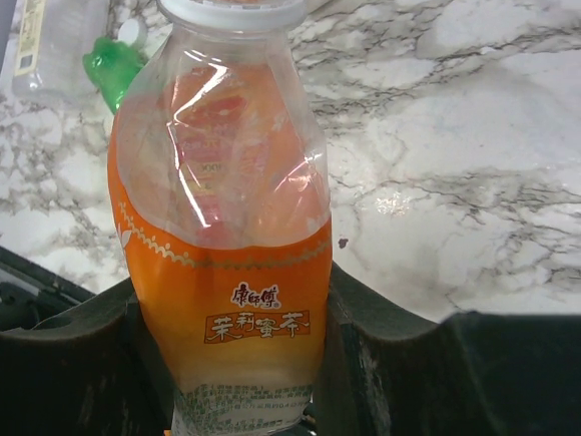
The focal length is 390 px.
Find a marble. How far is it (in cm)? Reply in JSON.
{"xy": [439, 69], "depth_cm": 31.4}
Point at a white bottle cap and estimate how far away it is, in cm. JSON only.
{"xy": [134, 32], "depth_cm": 48.6}
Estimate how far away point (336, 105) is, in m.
0.36
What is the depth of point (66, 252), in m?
0.53
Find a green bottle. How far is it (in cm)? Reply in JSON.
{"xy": [112, 65], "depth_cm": 43.3}
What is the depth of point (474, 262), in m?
0.29
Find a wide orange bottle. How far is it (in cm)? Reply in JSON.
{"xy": [218, 189], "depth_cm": 9.0}
